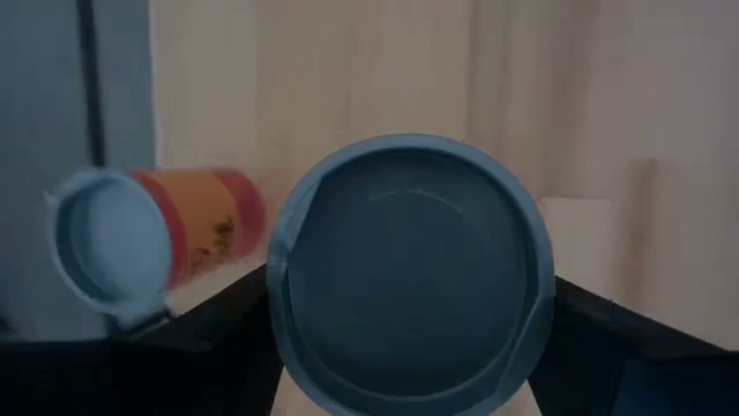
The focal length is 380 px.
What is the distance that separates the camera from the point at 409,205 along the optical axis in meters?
0.088

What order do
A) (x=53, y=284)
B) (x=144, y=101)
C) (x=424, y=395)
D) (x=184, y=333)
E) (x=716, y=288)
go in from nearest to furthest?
1. (x=184, y=333)
2. (x=424, y=395)
3. (x=716, y=288)
4. (x=144, y=101)
5. (x=53, y=284)

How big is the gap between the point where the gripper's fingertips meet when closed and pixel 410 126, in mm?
127

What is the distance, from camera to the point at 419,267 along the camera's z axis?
88 millimetres

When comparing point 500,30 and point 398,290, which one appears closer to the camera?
point 398,290

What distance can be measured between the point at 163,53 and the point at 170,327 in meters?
0.235

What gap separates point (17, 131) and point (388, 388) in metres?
1.944

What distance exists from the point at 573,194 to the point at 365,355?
0.644 feet

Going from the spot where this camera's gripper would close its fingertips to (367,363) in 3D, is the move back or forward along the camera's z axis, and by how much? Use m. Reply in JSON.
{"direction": "back", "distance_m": 0.020}

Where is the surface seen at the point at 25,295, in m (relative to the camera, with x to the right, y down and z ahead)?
(-1.415, 0.343, 1.513)

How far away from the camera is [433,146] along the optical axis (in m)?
0.080

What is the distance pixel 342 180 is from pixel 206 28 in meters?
0.204

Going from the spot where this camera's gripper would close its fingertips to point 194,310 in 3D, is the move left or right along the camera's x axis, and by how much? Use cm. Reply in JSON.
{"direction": "left", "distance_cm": 4.4}

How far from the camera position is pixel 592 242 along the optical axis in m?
0.233

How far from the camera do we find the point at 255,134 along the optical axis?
0.233m

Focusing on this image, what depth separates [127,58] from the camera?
4.214 ft

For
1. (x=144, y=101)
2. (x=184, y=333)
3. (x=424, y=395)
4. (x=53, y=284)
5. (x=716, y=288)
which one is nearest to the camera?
(x=184, y=333)

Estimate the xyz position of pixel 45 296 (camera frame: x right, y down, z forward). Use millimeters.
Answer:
(-1316, 343, 1492)

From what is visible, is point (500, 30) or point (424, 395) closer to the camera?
point (424, 395)

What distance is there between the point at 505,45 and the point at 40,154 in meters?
1.802

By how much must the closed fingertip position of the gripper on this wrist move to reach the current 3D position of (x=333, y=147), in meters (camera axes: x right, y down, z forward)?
(-0.033, -0.057, 0.113)

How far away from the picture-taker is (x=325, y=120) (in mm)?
222

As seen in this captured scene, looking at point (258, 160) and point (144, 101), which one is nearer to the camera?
point (258, 160)

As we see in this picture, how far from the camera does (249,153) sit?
0.770 ft

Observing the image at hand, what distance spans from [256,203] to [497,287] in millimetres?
179

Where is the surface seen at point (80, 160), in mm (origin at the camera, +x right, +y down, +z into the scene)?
(-1089, -191, 1380)

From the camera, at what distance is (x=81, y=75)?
133.5 cm
